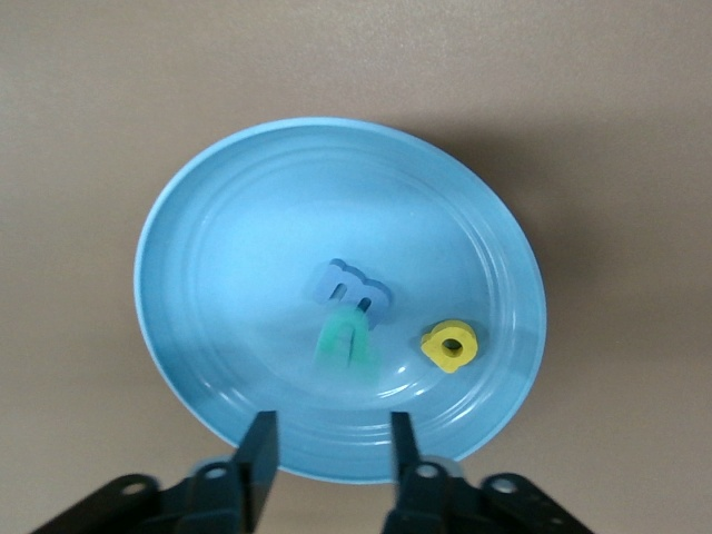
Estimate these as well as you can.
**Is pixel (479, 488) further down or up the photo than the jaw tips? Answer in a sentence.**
In the photo, pixel (479, 488) appears further down.

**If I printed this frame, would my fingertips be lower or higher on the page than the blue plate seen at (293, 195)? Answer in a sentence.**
The fingertips are lower in the frame.

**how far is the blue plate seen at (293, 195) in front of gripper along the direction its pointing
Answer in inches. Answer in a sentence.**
The forward distance from the fingertips along the tool axis to the blue plate seen at (293, 195) is 1.8 inches.

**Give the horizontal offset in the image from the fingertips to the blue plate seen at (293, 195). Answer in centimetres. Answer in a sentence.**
The left-right offset of the blue plate seen at (293, 195) with respect to the end effector is 2.1 centimetres left.

